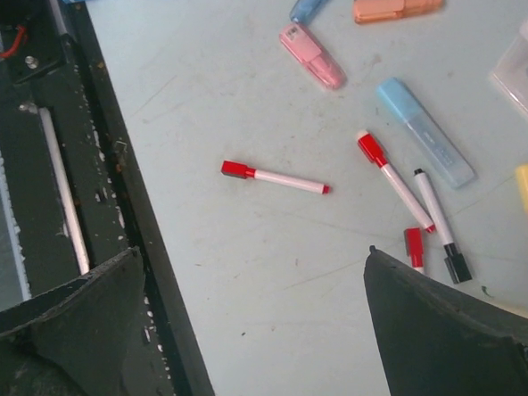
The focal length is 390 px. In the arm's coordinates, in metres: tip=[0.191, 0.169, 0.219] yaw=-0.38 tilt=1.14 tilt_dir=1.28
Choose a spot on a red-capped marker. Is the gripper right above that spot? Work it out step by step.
Red-capped marker: pixel (239, 170)
Spot straight below the gripper: (298, 286)
Error right in the image ≈ -0.053 m
Error up in the image ≈ 0.110 m
Image right, in the arm's axes = (cos(yaw), sin(yaw)) = (cos(-0.38), sin(-0.38)) = (0.929, -0.371)
Image up, in the arm's axes = (-sin(yaw), cos(yaw)) = (0.371, 0.929)
Move = error right × image right + error up × image up = -0.053 × (0.929, -0.371) + 0.110 × (0.371, 0.929) = (-0.008, 0.122) m
Goal = tip + move = (0.191, 0.169) + (-0.008, 0.122) = (0.183, 0.291) m
Distance to move = √((-0.008)² + 0.122²) = 0.122 m
Lined up (within 0.02 m)? 0.122 ≥ 0.02, so no
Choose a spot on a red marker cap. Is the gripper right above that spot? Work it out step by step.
Red marker cap: pixel (371, 148)
Spot straight below the gripper: (298, 286)
Error right in the image ≈ 0.072 m
Error up in the image ≈ 0.122 m
Image right, in the arm's axes = (cos(yaw), sin(yaw)) = (cos(-0.38), sin(-0.38)) = (0.929, -0.371)
Image up, in the arm's axes = (-sin(yaw), cos(yaw)) = (0.371, 0.929)
Move = error right × image right + error up × image up = 0.072 × (0.929, -0.371) + 0.122 × (0.371, 0.929) = (0.112, 0.087) m
Goal = tip + move = (0.191, 0.169) + (0.112, 0.087) = (0.303, 0.256) m
Distance to move = √(0.112² + 0.087²) = 0.142 m
Lined up (within 0.02 m)? 0.142 ≥ 0.02, so no
